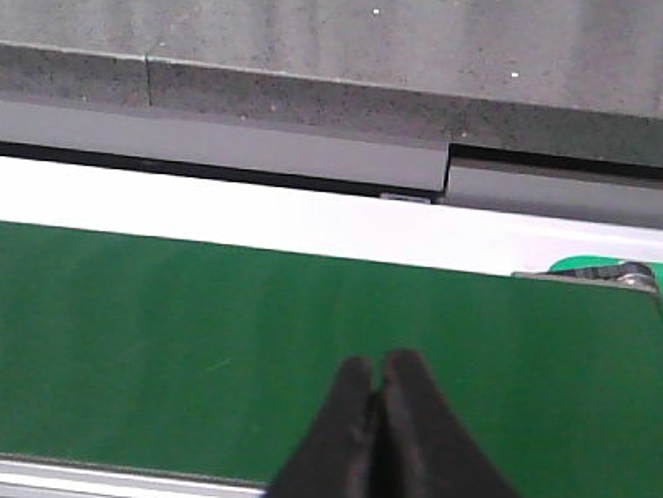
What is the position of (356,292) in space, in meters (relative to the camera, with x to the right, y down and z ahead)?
(0.013, 0.021, 0.398)

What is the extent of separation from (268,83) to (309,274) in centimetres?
19.8

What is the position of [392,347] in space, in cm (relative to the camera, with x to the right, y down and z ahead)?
(2.8, 4.5, 36.7)

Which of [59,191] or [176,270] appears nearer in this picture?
[176,270]

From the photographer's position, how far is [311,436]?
0.295 feet

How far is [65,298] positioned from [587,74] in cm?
41.0

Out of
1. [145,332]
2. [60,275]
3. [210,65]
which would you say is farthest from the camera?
[210,65]

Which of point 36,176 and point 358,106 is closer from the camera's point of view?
point 358,106

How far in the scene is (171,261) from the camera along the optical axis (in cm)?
41.0

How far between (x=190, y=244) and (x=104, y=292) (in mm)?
53

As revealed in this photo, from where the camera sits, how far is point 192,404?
0.33 meters

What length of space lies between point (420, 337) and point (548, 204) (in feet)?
0.90

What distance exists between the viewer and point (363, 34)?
627mm

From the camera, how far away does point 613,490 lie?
30.6 cm

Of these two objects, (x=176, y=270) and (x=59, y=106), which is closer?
(x=176, y=270)

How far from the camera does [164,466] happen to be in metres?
0.31

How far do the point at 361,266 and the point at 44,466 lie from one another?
17.6 centimetres

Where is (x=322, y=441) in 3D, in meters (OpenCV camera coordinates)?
(-0.001, 0.021, 0.088)

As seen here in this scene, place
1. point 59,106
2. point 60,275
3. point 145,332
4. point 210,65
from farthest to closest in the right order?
point 59,106 → point 210,65 → point 60,275 → point 145,332

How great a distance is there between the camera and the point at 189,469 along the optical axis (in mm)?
307

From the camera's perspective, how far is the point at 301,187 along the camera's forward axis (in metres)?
0.62

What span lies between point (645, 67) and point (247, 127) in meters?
0.31

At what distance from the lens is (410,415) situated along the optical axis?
93 millimetres
